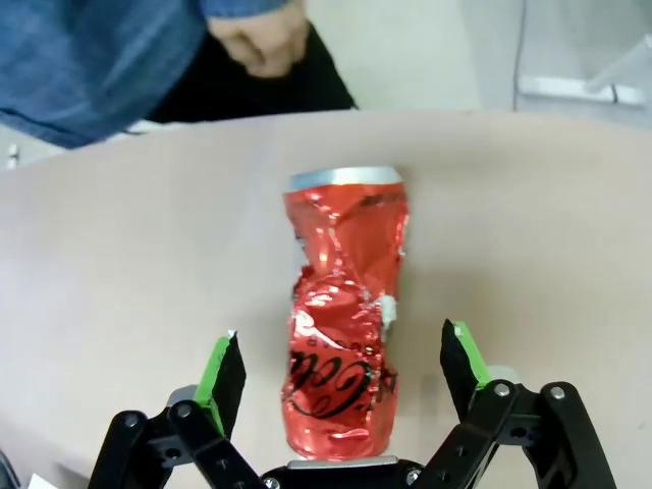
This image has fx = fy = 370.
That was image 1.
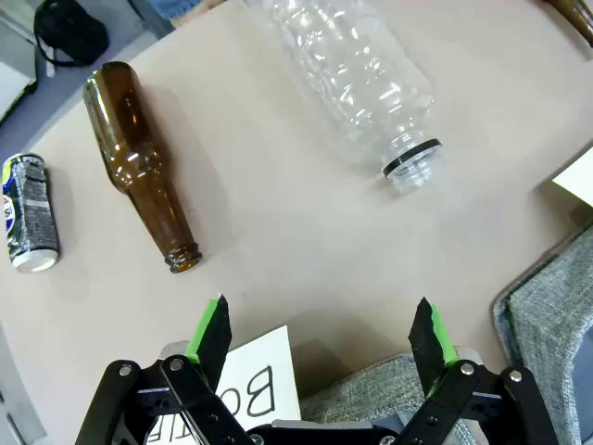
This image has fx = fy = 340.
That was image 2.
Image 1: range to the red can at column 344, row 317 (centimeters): 14.4
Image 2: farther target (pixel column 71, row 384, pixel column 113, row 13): pixel column 113, row 13
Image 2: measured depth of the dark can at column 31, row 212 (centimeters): 25.5
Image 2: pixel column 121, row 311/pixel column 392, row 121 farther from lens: pixel column 121, row 311
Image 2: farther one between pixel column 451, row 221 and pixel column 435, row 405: pixel column 451, row 221
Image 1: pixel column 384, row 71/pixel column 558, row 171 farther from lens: pixel column 384, row 71
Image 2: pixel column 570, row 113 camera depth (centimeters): 21.5
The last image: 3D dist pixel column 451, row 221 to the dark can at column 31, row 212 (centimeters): 37.3
